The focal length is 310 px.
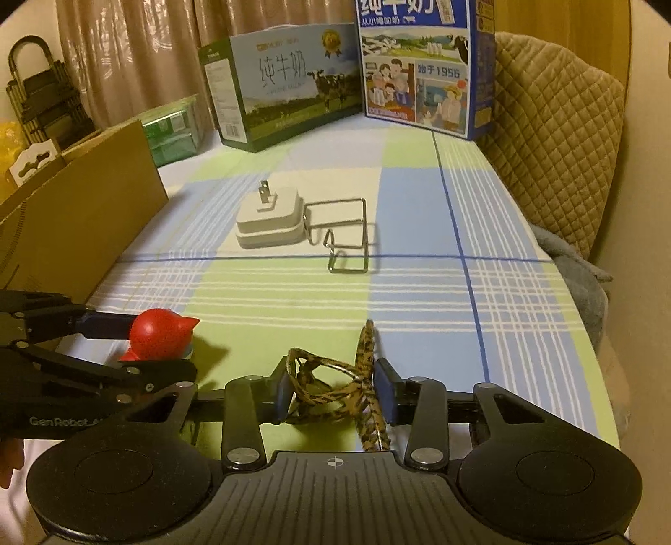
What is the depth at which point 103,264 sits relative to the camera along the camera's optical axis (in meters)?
0.281

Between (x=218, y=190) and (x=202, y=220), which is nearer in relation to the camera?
(x=202, y=220)

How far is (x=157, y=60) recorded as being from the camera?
107.5 cm

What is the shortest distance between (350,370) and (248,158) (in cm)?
42.2

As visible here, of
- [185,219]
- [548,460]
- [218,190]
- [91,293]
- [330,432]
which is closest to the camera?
[548,460]

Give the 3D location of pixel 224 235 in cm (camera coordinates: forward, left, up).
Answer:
(30.5, 11.4, 5.5)

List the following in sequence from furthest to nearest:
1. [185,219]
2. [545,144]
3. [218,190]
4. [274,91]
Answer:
[545,144] > [274,91] > [218,190] > [185,219]

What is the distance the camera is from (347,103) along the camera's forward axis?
544mm

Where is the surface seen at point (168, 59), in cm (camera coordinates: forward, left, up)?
(108.0, 83.2, 114.8)

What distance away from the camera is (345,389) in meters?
0.132

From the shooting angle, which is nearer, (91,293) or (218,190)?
(91,293)

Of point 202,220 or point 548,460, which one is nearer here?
point 548,460

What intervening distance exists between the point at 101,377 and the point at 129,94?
6.116 feet

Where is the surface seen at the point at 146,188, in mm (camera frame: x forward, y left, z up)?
(338, 245, 131)

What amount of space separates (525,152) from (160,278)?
0.653 meters

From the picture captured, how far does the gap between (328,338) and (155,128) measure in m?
0.516

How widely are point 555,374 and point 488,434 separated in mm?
144

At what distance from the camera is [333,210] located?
313 mm

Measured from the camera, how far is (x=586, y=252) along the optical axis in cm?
59.8

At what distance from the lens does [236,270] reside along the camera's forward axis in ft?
0.863

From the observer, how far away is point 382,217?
0.966 ft

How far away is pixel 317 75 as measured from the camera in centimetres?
46.1

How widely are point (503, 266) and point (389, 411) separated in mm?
190
